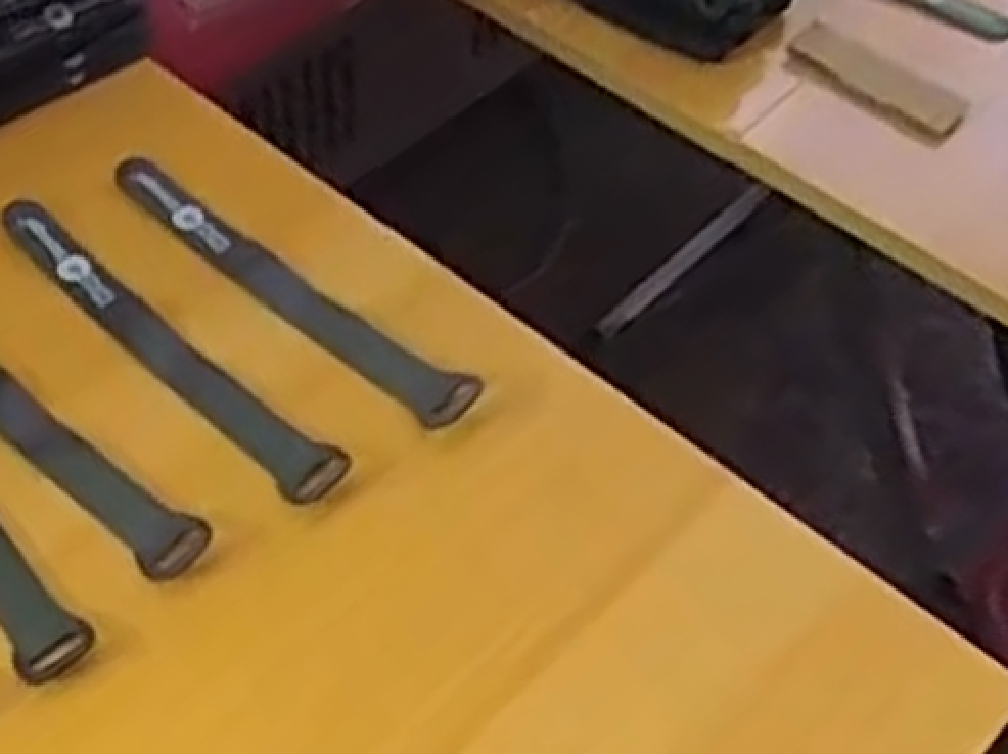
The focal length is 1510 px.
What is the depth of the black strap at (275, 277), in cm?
60.3
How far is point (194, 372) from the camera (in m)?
0.584
